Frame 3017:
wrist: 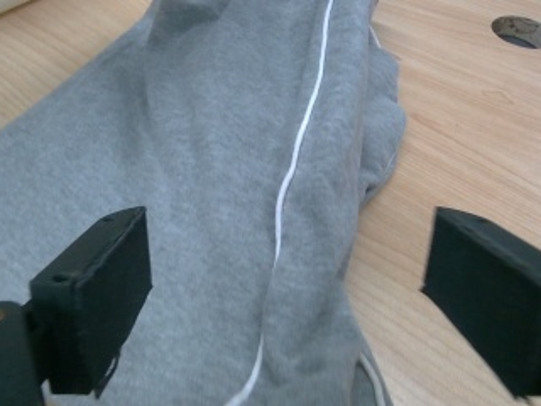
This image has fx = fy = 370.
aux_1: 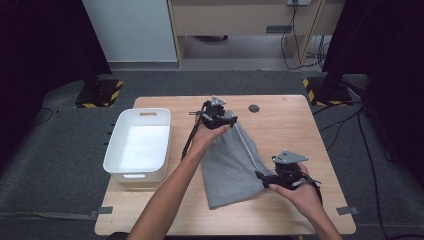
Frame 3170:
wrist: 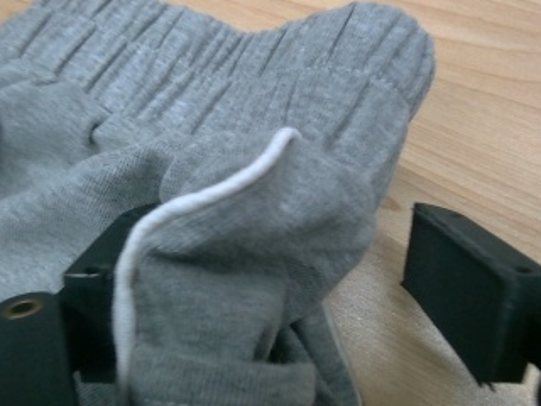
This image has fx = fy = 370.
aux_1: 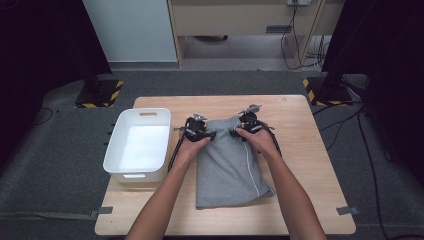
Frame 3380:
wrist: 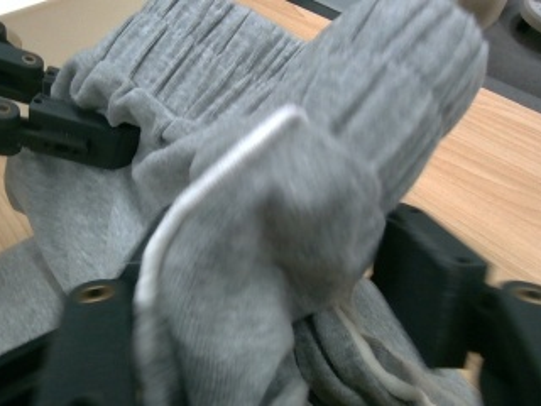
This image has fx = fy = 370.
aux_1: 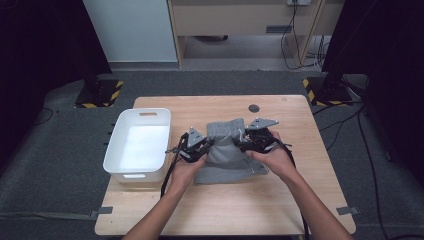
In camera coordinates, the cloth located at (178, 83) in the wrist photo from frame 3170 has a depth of 102 mm.
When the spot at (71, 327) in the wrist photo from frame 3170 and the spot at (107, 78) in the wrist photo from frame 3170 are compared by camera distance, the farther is the spot at (107, 78) in the wrist photo from frame 3170.
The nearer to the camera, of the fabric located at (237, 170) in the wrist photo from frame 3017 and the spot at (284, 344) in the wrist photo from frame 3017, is the spot at (284, 344) in the wrist photo from frame 3017.
